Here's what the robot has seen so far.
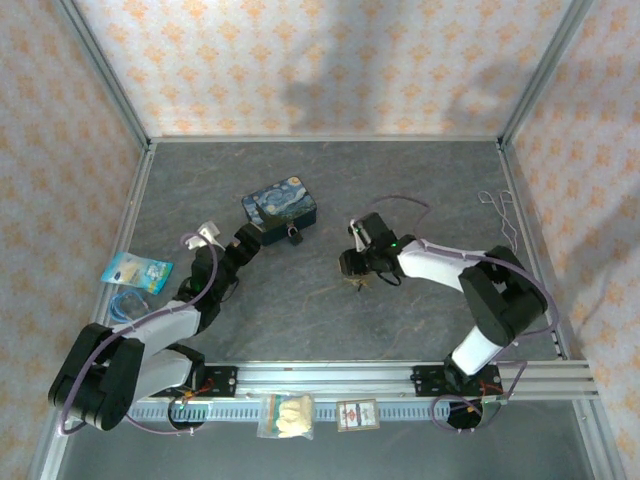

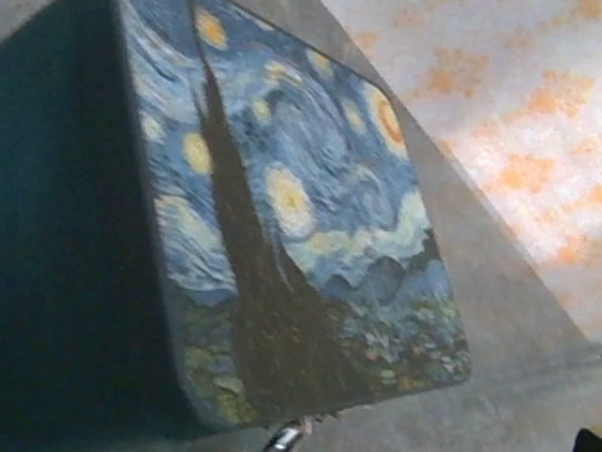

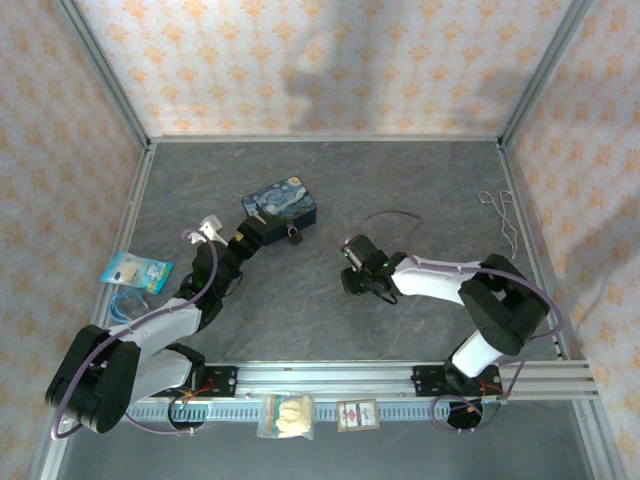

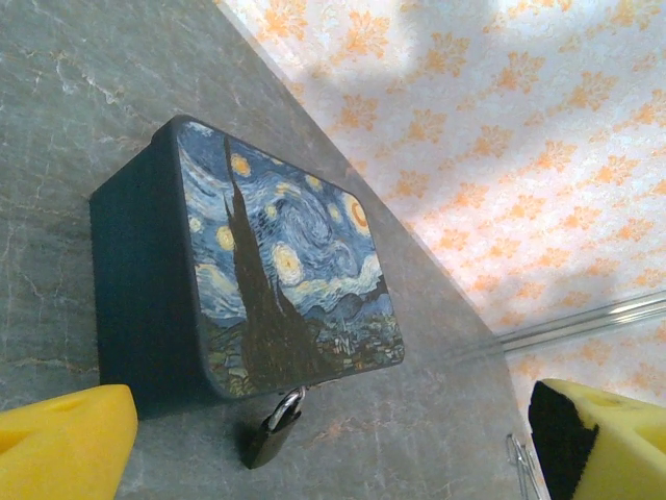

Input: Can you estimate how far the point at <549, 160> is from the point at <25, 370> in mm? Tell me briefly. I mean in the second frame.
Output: roughly 601mm
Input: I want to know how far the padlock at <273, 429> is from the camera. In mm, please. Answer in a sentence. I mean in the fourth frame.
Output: It's about 221mm away.
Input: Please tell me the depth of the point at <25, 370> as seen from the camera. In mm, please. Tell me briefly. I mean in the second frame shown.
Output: Somewhere near 173mm.
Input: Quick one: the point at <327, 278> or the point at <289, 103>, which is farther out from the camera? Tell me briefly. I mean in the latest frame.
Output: the point at <289, 103>
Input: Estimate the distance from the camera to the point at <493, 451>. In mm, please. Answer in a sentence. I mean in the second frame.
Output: It's 478mm away.
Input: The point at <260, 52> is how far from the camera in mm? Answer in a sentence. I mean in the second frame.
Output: It's 224mm away.
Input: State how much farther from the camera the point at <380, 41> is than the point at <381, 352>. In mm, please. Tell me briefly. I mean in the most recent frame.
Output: 212mm behind.
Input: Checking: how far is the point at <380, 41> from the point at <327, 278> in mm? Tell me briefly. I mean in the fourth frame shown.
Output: Estimated: 350mm.
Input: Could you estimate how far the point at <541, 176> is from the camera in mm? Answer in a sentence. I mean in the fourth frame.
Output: Its depth is about 592mm.
